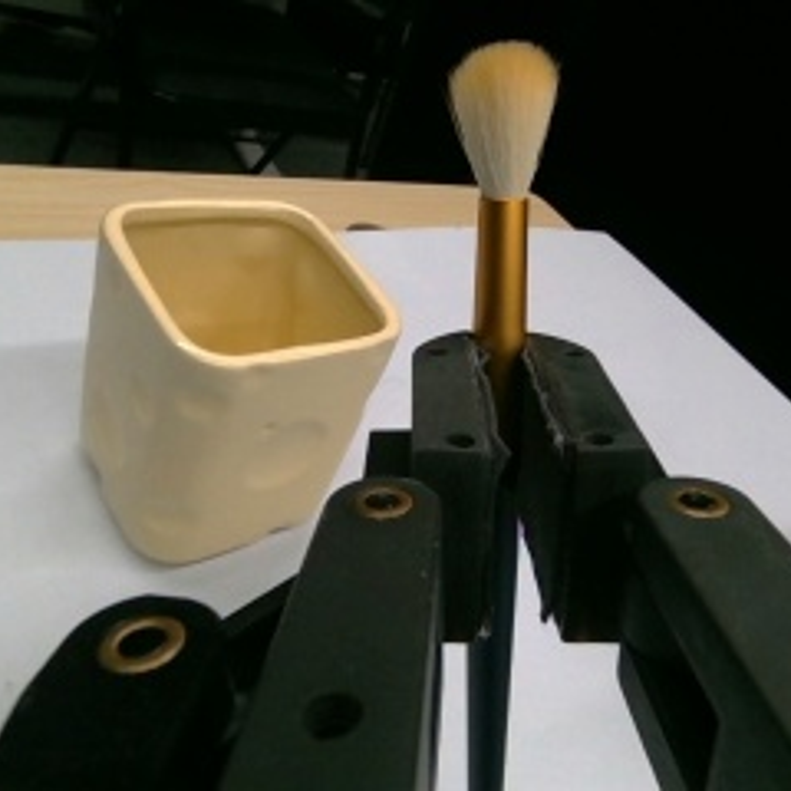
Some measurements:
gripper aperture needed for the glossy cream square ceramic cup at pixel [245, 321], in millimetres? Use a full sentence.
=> The breadth of the glossy cream square ceramic cup at pixel [245, 321] is about 104 mm.
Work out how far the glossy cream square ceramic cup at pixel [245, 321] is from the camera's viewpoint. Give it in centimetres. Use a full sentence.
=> The glossy cream square ceramic cup at pixel [245, 321] is at a depth of 29.1 cm.
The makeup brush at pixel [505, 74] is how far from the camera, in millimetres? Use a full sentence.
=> Looking through the camera, the makeup brush at pixel [505, 74] is about 90 mm away.
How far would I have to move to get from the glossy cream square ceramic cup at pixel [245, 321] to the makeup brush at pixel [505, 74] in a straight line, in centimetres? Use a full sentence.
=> The real-world distance between the glossy cream square ceramic cup at pixel [245, 321] and the makeup brush at pixel [505, 74] is approximately 22.1 cm.
